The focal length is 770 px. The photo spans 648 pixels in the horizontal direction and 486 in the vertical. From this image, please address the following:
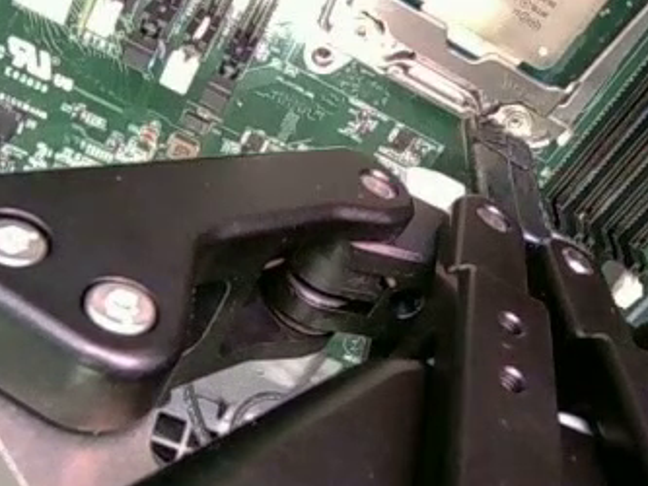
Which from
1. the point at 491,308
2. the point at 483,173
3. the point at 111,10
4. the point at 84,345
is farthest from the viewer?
the point at 111,10

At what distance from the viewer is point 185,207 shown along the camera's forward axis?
0.303 feet

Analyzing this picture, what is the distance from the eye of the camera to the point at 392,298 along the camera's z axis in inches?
4.60

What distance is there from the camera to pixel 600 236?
8.34 inches

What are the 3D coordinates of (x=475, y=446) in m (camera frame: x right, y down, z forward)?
(0.014, 0.019, 0.071)

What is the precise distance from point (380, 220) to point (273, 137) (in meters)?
0.11

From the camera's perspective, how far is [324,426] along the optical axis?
7.6 cm

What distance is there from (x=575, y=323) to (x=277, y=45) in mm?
119

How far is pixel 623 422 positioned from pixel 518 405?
0.66 inches

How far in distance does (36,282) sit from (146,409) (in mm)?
16

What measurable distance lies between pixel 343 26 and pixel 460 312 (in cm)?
11.5

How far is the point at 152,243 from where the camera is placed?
0.08 meters

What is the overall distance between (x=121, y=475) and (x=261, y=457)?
14 millimetres

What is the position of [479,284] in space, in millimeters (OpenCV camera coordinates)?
(20, 5, 98)

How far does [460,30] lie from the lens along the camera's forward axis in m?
0.18

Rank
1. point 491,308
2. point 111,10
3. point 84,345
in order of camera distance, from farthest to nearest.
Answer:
point 111,10
point 491,308
point 84,345

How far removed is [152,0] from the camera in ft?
0.61

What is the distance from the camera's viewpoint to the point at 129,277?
78 millimetres

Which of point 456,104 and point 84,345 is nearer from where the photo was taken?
point 84,345

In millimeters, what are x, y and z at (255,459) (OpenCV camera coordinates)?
(-6, 19, 69)

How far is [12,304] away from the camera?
0.230 feet

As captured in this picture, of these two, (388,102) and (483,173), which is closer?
(483,173)
